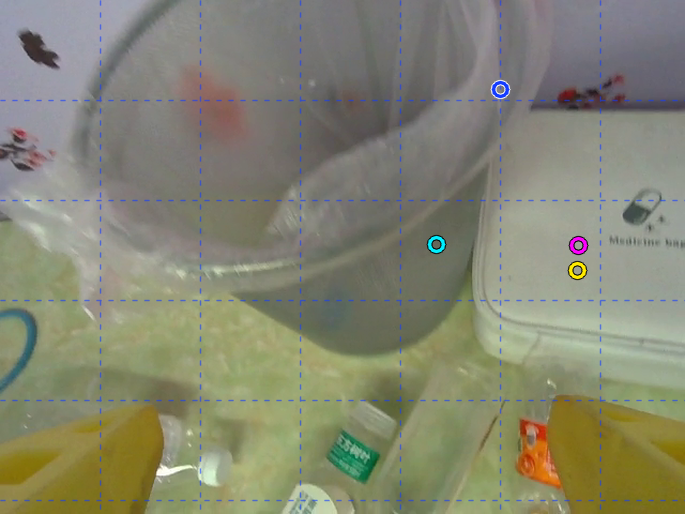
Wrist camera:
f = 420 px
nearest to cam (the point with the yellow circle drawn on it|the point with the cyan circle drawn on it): The point with the cyan circle drawn on it.
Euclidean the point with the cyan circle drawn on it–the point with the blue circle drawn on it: 8.9 centimeters.
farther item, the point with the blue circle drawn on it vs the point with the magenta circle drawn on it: The point with the magenta circle drawn on it.
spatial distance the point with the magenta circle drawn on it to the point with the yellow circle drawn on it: 2.2 centimeters.
